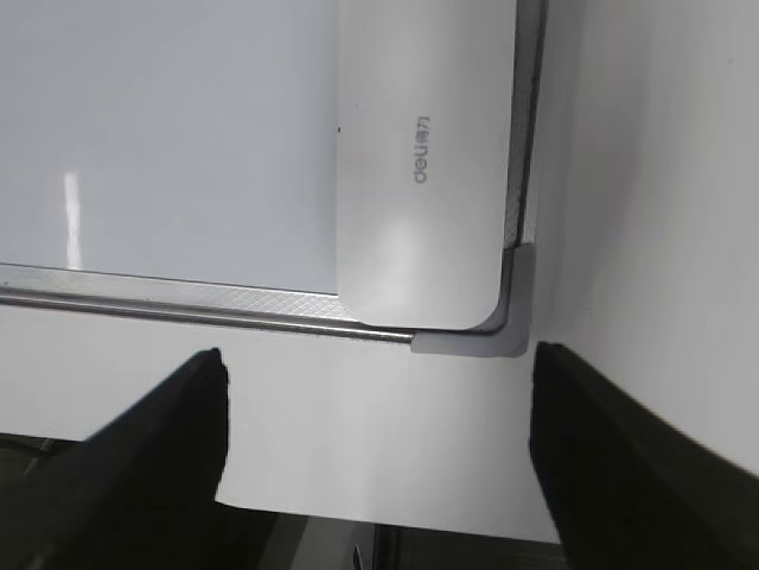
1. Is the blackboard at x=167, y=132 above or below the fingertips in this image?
Above
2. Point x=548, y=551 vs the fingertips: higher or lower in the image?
Lower
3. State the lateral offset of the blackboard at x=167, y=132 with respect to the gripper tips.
Left by 0.087 m
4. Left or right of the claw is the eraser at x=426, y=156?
Right
